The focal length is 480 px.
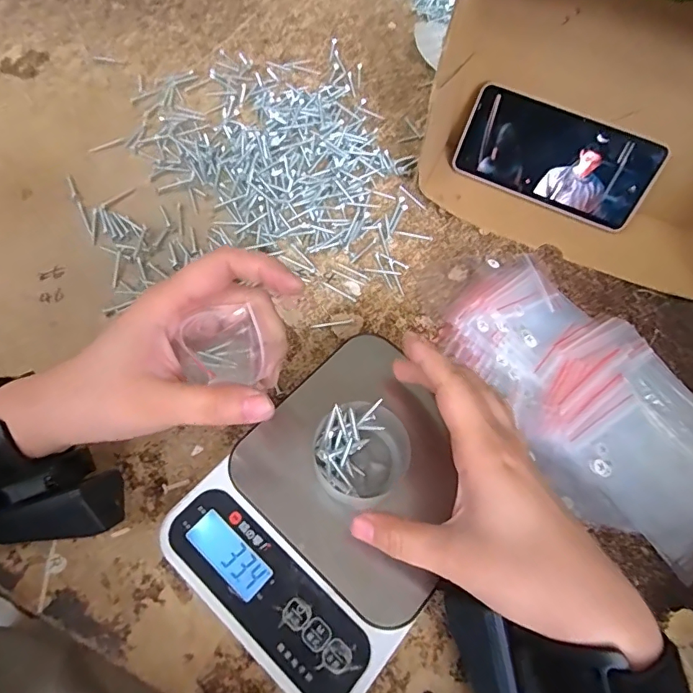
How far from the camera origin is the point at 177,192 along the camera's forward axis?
0.428 meters

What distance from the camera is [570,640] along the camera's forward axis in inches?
7.64

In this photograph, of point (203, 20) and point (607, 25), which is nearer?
point (607, 25)

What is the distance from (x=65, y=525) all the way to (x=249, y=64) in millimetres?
482

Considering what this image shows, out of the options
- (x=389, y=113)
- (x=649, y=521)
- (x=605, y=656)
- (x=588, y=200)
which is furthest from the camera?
(x=389, y=113)

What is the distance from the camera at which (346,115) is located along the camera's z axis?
485mm

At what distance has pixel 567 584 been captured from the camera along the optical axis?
0.655 ft

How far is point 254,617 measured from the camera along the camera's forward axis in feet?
0.866

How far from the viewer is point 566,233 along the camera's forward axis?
433mm

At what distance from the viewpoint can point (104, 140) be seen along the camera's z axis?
452 millimetres

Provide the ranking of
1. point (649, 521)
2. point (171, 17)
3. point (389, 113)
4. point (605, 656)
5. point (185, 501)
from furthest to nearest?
point (171, 17) → point (389, 113) → point (649, 521) → point (185, 501) → point (605, 656)

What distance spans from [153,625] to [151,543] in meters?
0.045

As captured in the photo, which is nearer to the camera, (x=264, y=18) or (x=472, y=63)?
(x=472, y=63)

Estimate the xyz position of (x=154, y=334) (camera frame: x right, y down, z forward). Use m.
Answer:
(-0.089, -0.006, 0.223)

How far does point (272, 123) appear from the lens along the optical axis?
0.460 m

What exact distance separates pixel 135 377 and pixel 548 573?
0.202m

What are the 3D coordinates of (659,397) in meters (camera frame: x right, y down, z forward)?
(0.234, 0.038, 0.357)

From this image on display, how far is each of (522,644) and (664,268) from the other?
13.75 inches

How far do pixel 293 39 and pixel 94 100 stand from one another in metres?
0.230

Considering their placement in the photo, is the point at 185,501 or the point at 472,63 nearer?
the point at 185,501

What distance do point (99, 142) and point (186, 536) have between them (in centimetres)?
37.4

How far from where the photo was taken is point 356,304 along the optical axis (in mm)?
388

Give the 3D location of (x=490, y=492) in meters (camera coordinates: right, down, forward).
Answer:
(0.066, 0.067, 0.221)
